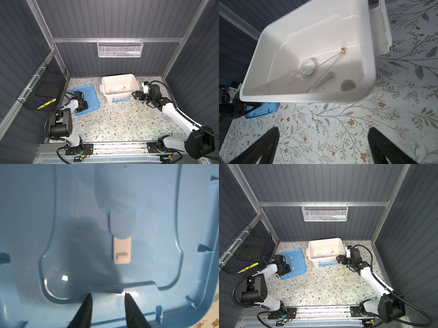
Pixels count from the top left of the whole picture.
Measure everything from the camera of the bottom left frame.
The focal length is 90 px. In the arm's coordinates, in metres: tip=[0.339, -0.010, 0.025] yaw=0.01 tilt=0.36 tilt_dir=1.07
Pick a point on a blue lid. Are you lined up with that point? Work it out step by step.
Blue lid: at (19, 220)
Going straight down, the gripper lands at: (106, 293)
Gap right in the image ≈ -0.073 m
Gap up in the image ≈ 0.073 m
Image right, in the arm's axes = (cos(yaw), sin(yaw)) = (cos(0.01), sin(0.01)) = (1.000, 0.010)
Image up, in the arm's axes = (-sin(yaw), cos(yaw)) = (-0.010, 1.000)
Move = gap right × image right + gap up × image up = -0.073 × (1.000, 0.010) + 0.073 × (-0.010, 1.000) = (-0.074, 0.072) m
New position = tip + move = (0.339, -0.010) + (-0.074, 0.072) = (0.265, 0.062) m
Distance to move = √((-0.074)² + 0.072²) = 0.103 m
Lined up (within 0.02 m)? 0.103 ≥ 0.02, so no
